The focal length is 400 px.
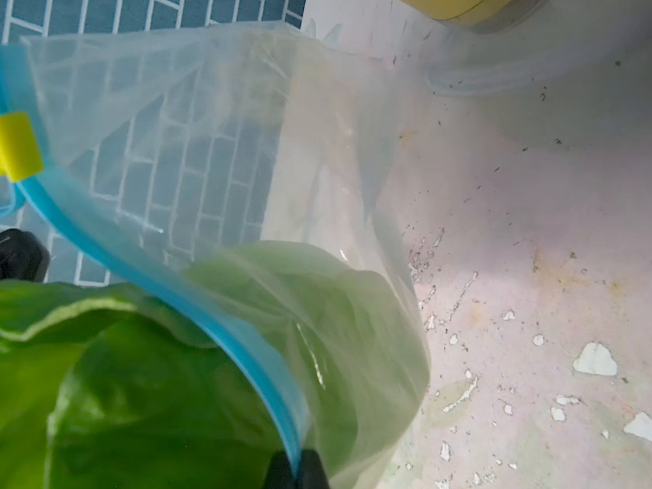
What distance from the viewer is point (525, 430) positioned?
270mm

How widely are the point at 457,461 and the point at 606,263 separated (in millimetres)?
163

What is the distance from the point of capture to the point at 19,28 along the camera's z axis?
471mm

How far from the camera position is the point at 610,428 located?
23.4 cm

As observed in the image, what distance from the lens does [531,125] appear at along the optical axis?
0.290 m

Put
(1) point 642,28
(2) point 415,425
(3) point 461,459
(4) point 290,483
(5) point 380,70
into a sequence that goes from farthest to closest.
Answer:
(5) point 380,70 → (2) point 415,425 → (3) point 461,459 → (1) point 642,28 → (4) point 290,483

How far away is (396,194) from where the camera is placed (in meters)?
0.390

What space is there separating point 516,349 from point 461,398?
5.6cm

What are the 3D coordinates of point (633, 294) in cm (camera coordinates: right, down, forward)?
(16.3, 2.5, 23.2)

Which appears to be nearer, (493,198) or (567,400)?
(567,400)

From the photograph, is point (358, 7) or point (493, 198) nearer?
point (493, 198)

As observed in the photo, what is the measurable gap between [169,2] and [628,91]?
565mm

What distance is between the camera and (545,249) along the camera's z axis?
10.74 inches

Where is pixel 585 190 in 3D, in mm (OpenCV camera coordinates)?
(154, -31, 258)

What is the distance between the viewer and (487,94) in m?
0.321

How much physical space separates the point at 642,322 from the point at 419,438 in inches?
6.93

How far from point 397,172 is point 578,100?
6.16 inches

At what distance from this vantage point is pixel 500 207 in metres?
0.301

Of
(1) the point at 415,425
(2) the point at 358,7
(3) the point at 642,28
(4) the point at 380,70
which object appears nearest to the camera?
(3) the point at 642,28

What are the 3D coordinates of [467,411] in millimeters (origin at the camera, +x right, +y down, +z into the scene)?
(100, 112, 303)

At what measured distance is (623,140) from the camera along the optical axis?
0.801 feet

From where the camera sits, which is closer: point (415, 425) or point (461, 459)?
point (461, 459)

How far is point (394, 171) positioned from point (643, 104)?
19.2 centimetres
